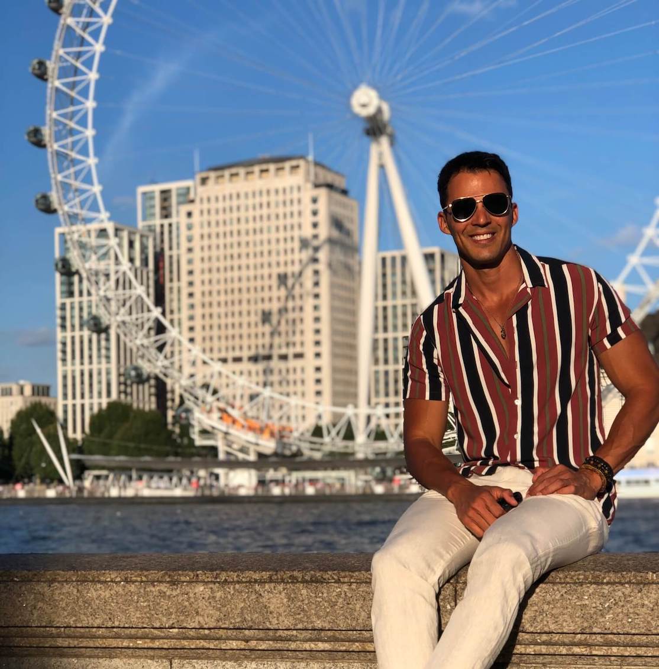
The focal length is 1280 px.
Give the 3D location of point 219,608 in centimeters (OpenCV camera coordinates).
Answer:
(-39, 97, 455)

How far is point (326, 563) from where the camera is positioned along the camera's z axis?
184 inches

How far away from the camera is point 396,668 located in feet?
12.6

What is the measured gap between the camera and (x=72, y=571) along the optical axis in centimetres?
475

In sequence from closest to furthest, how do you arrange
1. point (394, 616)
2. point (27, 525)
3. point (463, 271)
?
point (394, 616) → point (463, 271) → point (27, 525)

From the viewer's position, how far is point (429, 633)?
3.90m

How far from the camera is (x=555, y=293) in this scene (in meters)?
4.50

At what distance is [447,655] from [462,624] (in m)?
0.10

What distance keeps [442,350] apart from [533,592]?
928 millimetres

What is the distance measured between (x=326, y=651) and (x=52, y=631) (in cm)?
105

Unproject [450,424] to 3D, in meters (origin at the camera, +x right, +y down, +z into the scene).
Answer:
(0.51, 0.38, 5.39)

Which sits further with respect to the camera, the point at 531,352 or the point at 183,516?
the point at 183,516

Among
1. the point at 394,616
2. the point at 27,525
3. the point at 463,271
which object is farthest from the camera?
the point at 27,525

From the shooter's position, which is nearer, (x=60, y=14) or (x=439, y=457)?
(x=439, y=457)

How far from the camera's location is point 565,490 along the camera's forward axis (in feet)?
13.9

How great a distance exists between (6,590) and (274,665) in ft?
3.51

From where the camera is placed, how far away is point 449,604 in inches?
167

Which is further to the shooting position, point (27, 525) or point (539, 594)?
point (27, 525)

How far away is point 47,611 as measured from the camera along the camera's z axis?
4.75 m

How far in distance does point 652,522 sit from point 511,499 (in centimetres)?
5673

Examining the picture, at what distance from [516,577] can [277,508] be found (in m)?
66.9

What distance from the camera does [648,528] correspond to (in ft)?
166

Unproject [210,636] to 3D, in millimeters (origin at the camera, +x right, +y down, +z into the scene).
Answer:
(-425, 1076, 4582)
